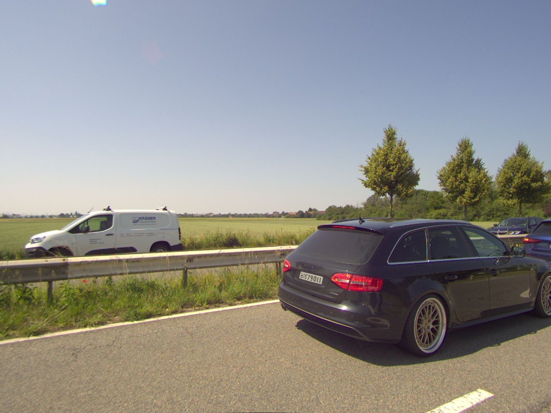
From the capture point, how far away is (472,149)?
1477 inches

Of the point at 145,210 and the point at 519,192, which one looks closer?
the point at 145,210

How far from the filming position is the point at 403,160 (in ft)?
95.9

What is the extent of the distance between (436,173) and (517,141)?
48.5 feet

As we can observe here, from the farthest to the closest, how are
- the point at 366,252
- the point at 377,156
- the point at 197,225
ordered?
the point at 377,156 > the point at 197,225 > the point at 366,252

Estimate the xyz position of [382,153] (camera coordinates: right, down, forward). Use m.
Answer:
(9.36, -4.50, 30.33)

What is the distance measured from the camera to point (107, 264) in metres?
5.13

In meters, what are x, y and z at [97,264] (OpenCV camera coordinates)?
(-2.73, 0.86, 5.09)

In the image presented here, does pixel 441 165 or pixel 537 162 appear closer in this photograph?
pixel 441 165

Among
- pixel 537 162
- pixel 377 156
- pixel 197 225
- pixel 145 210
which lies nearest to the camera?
pixel 145 210

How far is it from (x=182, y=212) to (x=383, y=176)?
21.8 meters

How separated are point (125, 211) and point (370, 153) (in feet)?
80.3

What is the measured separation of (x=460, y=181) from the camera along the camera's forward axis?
3641cm

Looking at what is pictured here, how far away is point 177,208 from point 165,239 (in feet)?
3.93

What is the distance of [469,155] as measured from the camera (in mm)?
37468

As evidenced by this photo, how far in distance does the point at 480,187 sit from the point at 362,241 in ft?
123

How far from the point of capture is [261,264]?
680cm

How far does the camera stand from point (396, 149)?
29447 mm

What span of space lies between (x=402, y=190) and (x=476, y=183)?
11239 mm

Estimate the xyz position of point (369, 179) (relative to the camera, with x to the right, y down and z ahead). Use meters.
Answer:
(8.15, -2.25, 29.89)

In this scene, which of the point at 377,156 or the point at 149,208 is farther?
the point at 377,156

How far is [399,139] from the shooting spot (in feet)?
101

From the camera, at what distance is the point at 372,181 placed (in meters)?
30.0
